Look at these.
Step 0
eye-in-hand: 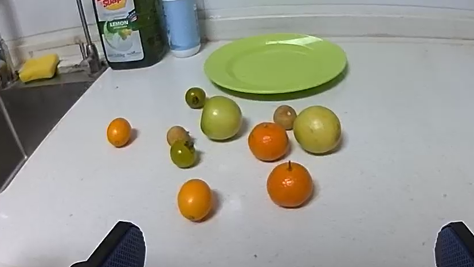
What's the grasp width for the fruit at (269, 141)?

~0.04 meters

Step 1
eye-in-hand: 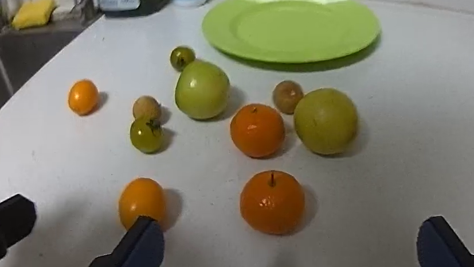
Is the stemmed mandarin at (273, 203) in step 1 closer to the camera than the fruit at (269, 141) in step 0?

Yes

